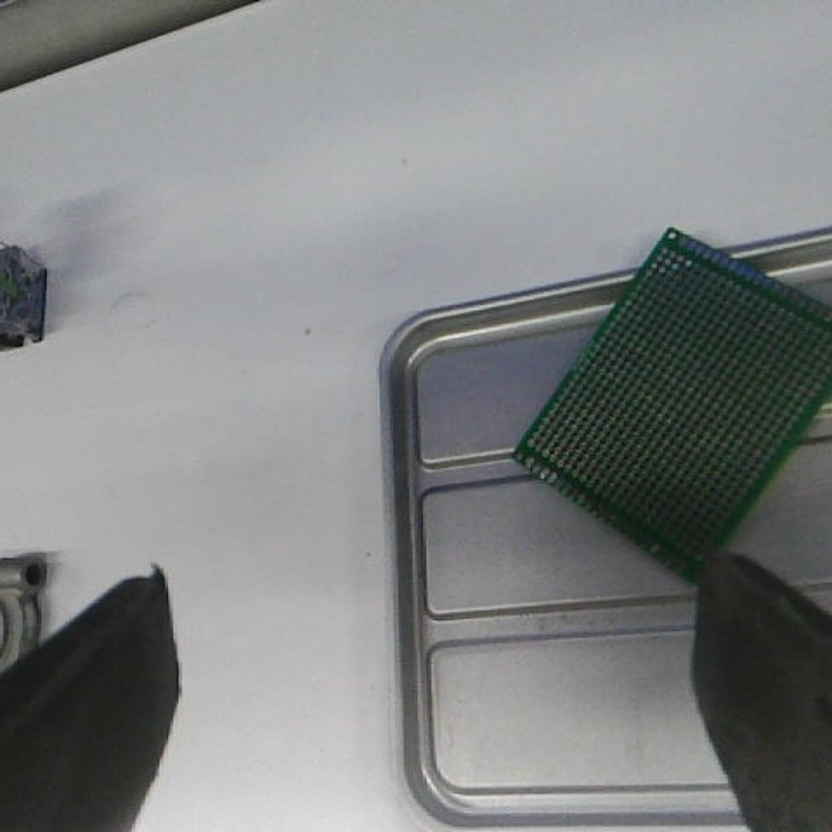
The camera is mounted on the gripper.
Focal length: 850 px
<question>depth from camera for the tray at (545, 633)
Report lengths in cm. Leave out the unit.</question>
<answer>23.4</answer>
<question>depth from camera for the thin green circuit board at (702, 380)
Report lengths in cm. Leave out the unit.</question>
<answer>23.7</answer>
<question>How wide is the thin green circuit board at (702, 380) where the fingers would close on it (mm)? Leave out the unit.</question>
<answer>61</answer>
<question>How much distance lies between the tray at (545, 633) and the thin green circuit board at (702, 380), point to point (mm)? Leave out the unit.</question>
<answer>82</answer>
